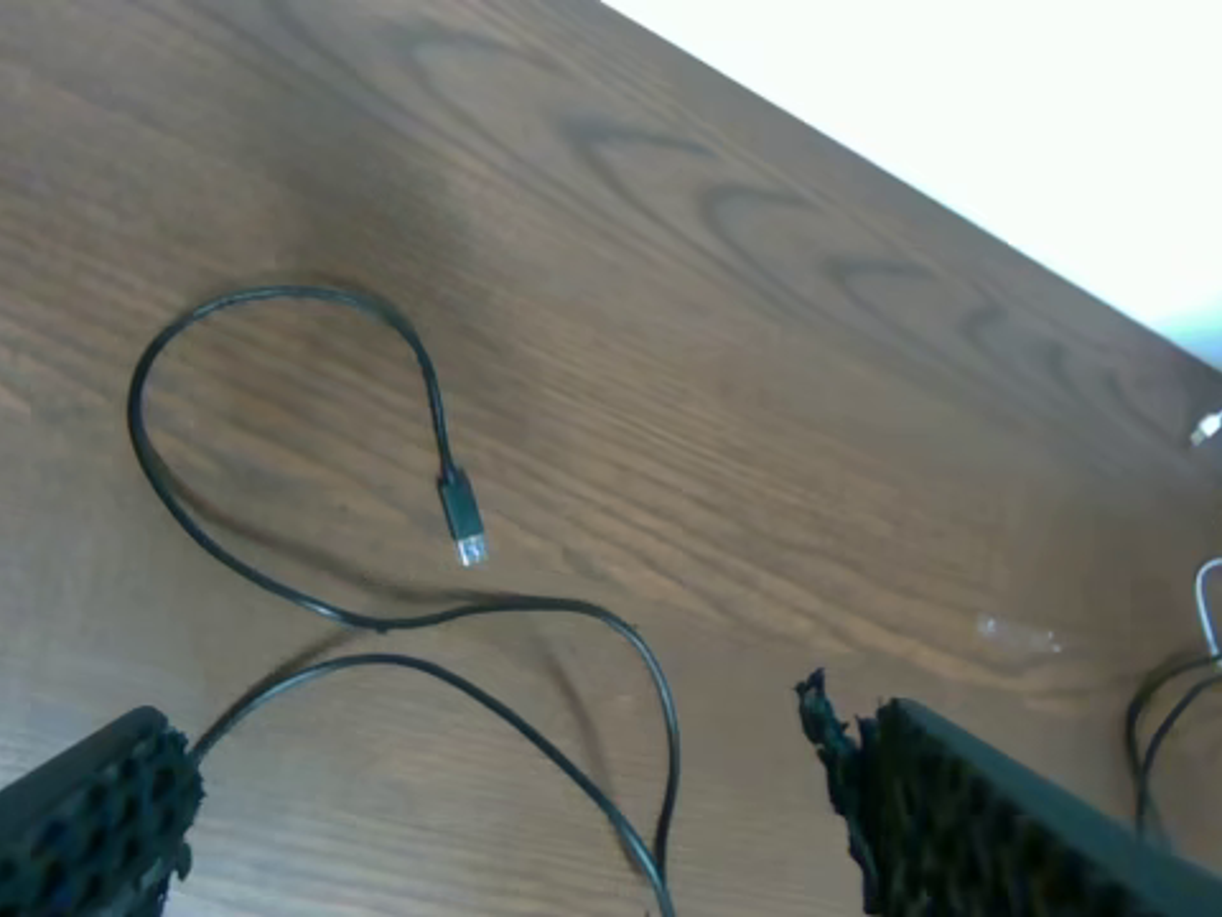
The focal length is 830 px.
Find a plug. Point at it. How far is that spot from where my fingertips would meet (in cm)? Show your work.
Where the fingertips would meet: at (517, 752), depth ≈ 9.5 cm
Plug: at (459, 500), depth ≈ 39.6 cm
Ahead = object depth − fingertip depth = 39.6 − 9.5 = 30.1 cm
Right of the fingertips ≈ -3.1 cm
Down from the fingertips ≈ -1.4 cm
Straight-line distance = √(ahead² + right² + down²) = √(30.1² + (-3.1)² + (-1.4)²) = 30.3 cm
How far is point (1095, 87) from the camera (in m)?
0.502
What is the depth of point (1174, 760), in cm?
59.9
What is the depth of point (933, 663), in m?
0.513
